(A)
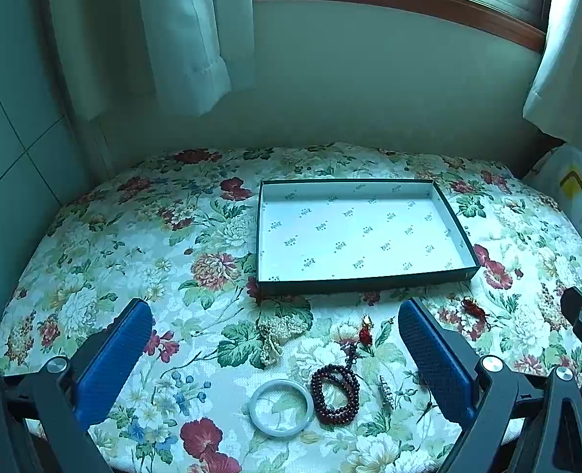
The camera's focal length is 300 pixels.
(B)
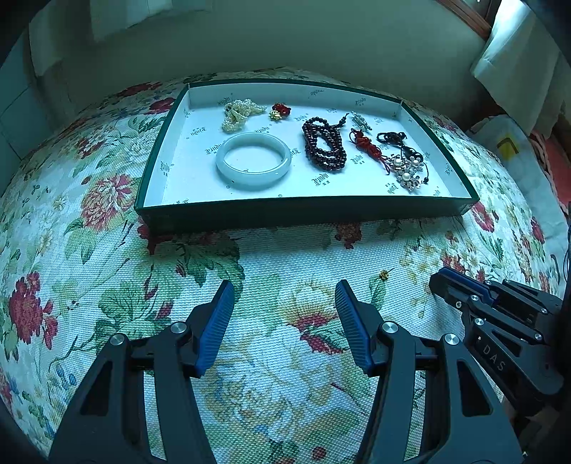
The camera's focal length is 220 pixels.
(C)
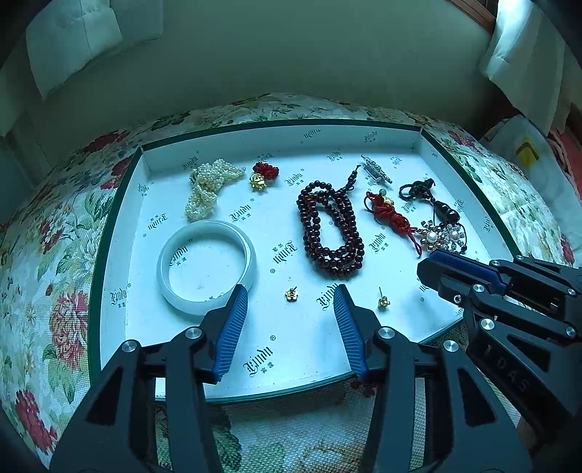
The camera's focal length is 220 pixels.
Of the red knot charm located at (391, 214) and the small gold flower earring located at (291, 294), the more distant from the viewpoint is the red knot charm.
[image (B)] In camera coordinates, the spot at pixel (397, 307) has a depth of 14.3 cm.
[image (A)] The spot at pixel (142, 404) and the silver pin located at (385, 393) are 28.3 cm apart.
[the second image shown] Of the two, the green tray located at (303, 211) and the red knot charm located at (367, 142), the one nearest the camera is the green tray.
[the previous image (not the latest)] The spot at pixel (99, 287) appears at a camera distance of 11.8 cm.
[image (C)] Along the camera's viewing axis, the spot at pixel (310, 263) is 15.0 cm out.
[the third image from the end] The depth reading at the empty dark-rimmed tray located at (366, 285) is 38.6 cm.
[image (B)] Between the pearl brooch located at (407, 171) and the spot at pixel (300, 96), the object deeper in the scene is the spot at pixel (300, 96).
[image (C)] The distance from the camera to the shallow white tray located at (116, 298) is 11.2 cm.
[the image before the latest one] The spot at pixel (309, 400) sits 10.4 cm from the camera.
